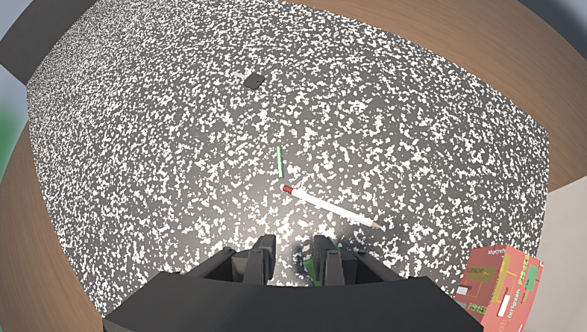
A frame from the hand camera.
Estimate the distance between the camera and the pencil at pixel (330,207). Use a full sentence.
Relative to the camera, the pencil at pixel (330,207) sits at a depth of 24.3 cm.
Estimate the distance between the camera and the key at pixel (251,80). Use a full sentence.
Relative to the camera, the key at pixel (251,80) sits at a depth of 32.2 cm.
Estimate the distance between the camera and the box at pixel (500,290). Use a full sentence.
Relative to the camera, the box at pixel (500,290) sits at a depth of 13.4 cm.
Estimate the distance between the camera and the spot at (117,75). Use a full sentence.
Relative to the camera, the spot at (117,75) sits at a depth of 39.1 cm.
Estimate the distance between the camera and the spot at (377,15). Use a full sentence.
Relative to the camera, the spot at (377,15) sits at a depth of 154.8 cm.
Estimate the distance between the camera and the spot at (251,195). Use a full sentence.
Relative to the camera, the spot at (251,195) sits at a depth of 26.4 cm.
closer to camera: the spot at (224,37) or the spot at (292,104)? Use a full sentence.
Between the spot at (224,37) and the spot at (292,104), the lens is nearest to the spot at (292,104).
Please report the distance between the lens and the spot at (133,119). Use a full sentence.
The spot at (133,119) lies at roughly 33.2 cm from the camera.
